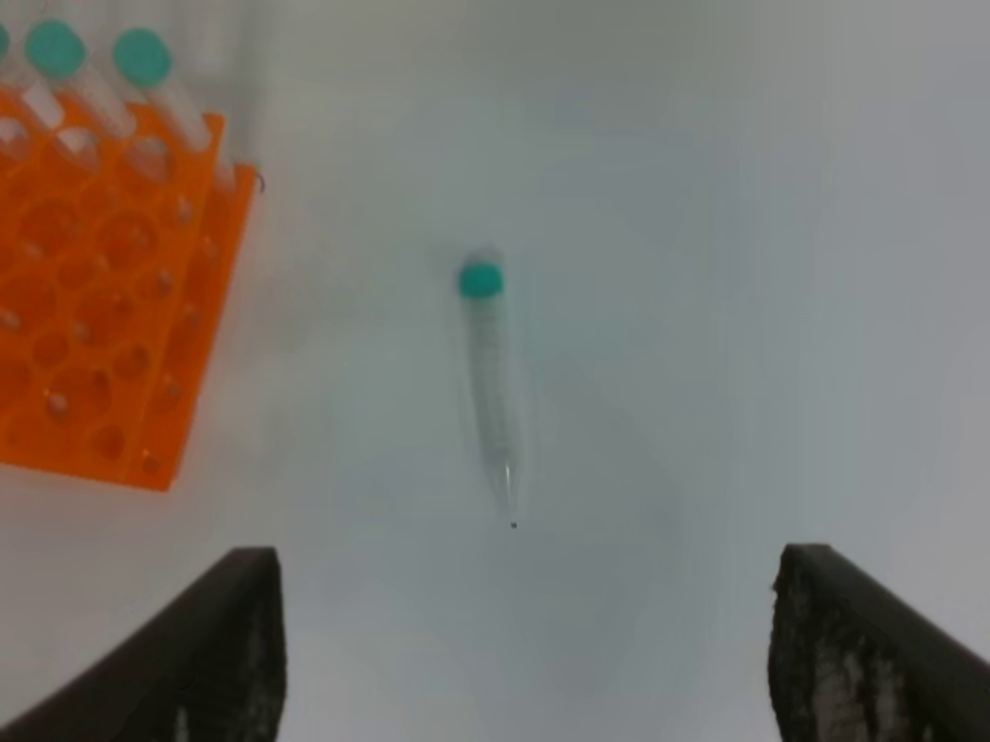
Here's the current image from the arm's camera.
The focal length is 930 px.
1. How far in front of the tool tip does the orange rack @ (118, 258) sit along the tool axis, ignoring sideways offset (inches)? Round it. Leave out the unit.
12
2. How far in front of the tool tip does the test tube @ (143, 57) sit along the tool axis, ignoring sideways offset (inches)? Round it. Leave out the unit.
12
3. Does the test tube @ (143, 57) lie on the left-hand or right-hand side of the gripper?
left
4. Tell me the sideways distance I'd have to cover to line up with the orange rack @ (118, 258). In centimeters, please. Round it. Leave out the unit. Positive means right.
-17
